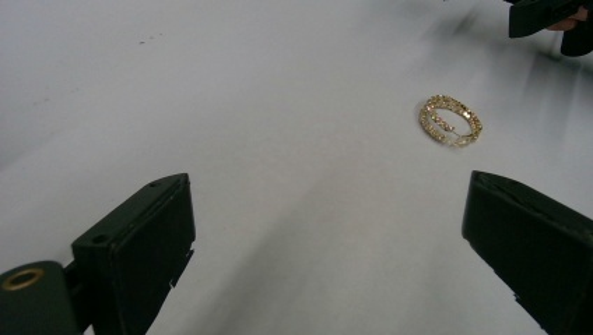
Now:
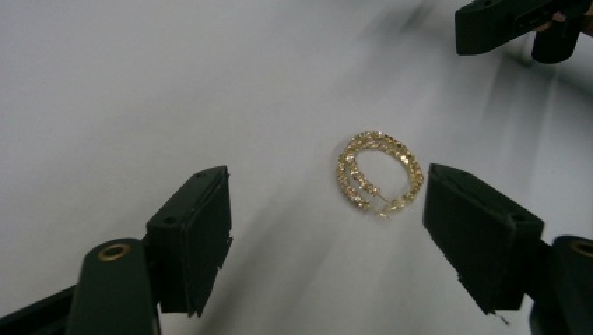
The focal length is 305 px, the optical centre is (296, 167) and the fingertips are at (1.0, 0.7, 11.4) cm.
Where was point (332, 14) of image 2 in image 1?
[399, 21]
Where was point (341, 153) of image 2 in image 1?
[421, 108]
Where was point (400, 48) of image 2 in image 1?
[454, 45]
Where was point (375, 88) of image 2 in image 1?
[439, 70]
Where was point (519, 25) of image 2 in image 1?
[555, 14]
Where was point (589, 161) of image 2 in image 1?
out of view
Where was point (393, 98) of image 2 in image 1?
[454, 77]
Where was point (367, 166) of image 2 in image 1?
[441, 116]
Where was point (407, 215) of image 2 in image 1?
[473, 148]
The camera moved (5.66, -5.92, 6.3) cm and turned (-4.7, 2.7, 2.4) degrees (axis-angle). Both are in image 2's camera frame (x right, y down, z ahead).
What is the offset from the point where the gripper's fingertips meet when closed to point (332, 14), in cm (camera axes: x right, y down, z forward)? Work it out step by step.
Same point in image 1: (399, 21)
Lens distortion: small
With the camera's turn undone = (399, 21) rotated by (4.7, -2.7, -2.4) degrees = (381, -13)
Disparity in x = 381 - 332 = 49 px
Pixels from centre = 381 - 296 = 85 px
Depth = (focal length * move right - pixels from centre * move ahead) / disparity = (305 * 5.66 - 85 * 6.3) / 49 = (1726.3 - 535.5) / 49 = 1190.8 / 49 = 24.3 cm
Right of the camera = (x - centre x) * depth / focal length = (332 - 296) * 24.3 / 305 = 2.9 cm
Down from the camera = (y - centre y) * depth / focal length = (14 - 167) * 24.3 / 305 = -12.2 cm
Offset = (right, down, depth) - fingertips = (2.9, -12.2, 24.3) - (1.0, 0.7, 11.4) = (1.9, -12.9, 12.9) cm
Between the fingers? no
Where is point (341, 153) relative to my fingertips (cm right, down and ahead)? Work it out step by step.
Same point in image 1: (421, 108)
Lens distortion: small
With the camera's turn undone = (421, 108) rotated by (4.7, -2.7, -2.4) degrees = (404, 78)
Disparity in y = 78 - 153 = -75 px
Pixels from centre = 78 - 167 = -89 px
Depth = (focal length * move down - pixels from centre * move ahead) / disparity = (305 * (-5.92) - (-89) * 6.3) / (-75) = (-1805.6 - (-560.7)) / (-75) = -1244.9 / (-75) = 16.6 cm
Right of the camera = (x - centre x) * depth / focal length = (341 - 296) * 16.6 / 305 = 2.4 cm
Down from the camera = (y - centre y) * depth / focal length = (153 - 167) * 16.6 / 305 = -0.8 cm
Offset = (right, down, depth) - fingertips = (2.4, -0.8, 16.6) - (1.0, 0.7, 11.4) = (1.4, -1.5, 5.2) cm
Between the fingers? no
